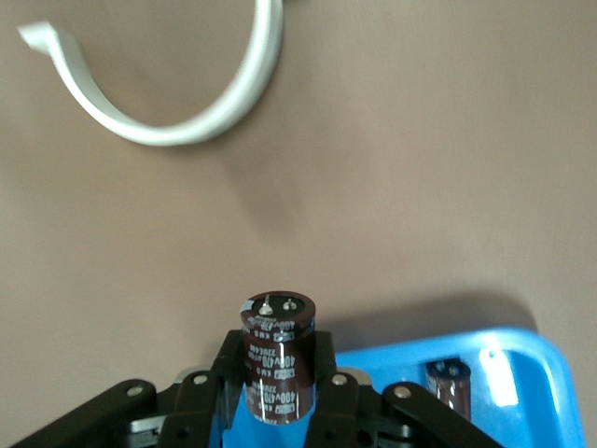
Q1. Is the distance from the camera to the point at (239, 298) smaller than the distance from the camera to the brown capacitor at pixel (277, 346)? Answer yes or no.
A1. No.

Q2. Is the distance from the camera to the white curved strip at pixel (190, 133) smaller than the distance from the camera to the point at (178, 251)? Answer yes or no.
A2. Yes.

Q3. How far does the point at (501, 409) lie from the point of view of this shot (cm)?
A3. 26.2 cm.

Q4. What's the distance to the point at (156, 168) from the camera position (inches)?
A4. 10.9 in.

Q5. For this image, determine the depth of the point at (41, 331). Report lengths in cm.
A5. 34.4 cm.

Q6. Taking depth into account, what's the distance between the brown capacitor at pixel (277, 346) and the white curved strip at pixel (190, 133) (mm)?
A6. 165 mm.

